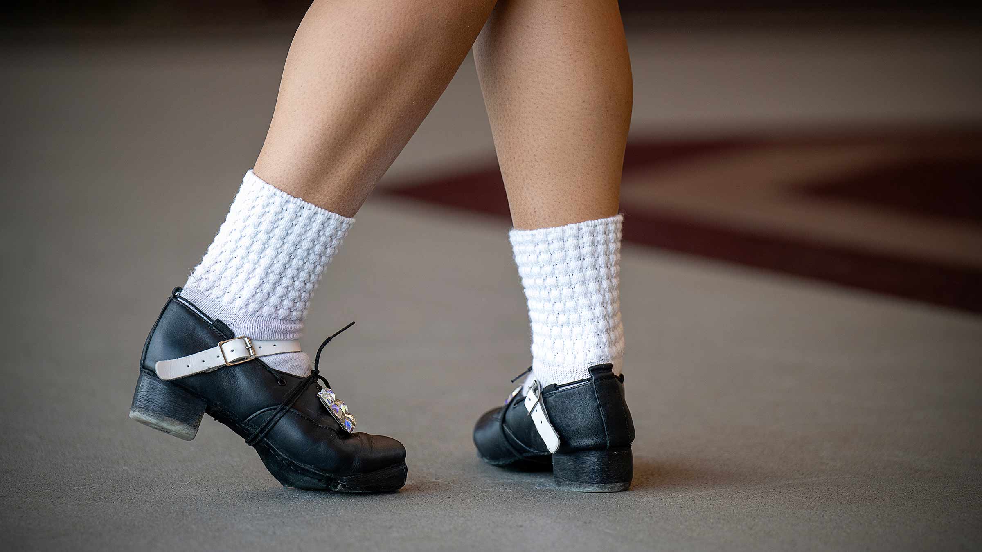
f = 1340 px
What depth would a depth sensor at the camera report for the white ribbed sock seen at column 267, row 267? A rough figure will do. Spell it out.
forty-one inches

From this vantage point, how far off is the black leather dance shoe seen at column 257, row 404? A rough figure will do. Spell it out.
forty-one inches

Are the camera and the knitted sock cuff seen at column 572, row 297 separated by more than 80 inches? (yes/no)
no

